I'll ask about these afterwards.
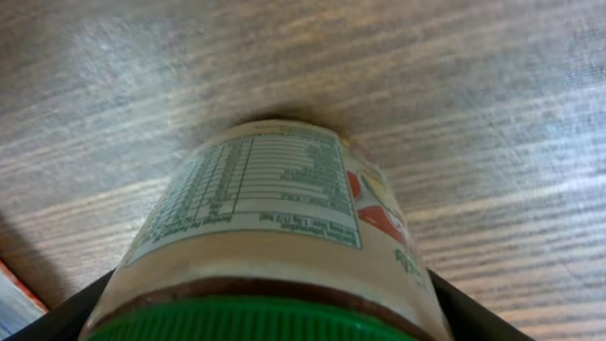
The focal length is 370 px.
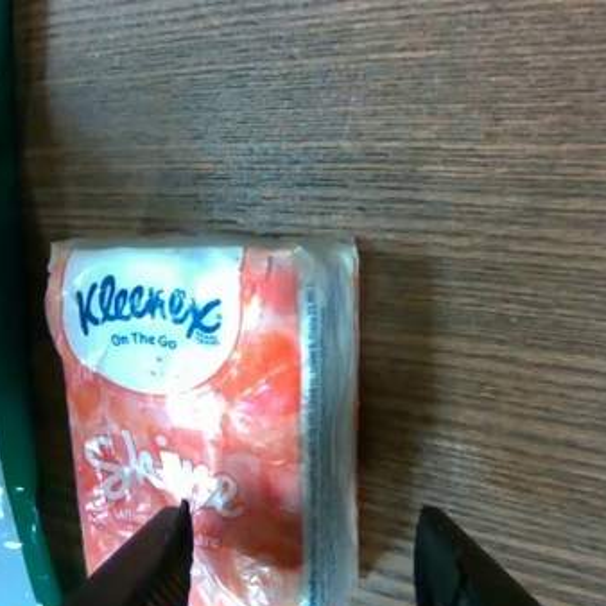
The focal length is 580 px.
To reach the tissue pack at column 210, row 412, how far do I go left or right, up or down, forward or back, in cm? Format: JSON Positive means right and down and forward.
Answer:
{"right_cm": -1.5, "down_cm": -1.8, "forward_cm": 0.9}
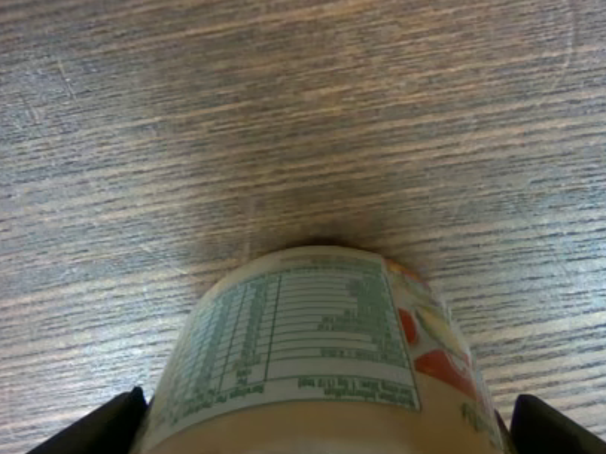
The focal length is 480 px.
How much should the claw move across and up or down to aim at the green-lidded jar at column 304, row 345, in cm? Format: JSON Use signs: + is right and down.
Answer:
{"right_cm": -0.3, "down_cm": -2.6}
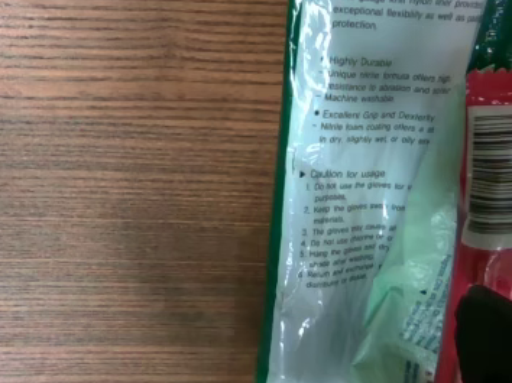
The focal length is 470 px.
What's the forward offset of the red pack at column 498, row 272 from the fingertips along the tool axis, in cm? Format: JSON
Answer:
{"result_cm": 1.3}
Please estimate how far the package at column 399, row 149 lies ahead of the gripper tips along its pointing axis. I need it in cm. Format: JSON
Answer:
{"result_cm": 5.4}
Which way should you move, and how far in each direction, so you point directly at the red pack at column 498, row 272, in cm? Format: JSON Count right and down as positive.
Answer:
{"right_cm": 6.6, "down_cm": 0.0}
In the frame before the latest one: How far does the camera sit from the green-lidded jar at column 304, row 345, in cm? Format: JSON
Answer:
{"result_cm": 7.4}
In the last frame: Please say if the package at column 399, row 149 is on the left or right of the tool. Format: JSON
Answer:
{"result": "right"}
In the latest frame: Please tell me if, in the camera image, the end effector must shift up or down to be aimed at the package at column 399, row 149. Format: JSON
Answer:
{"result": "up"}
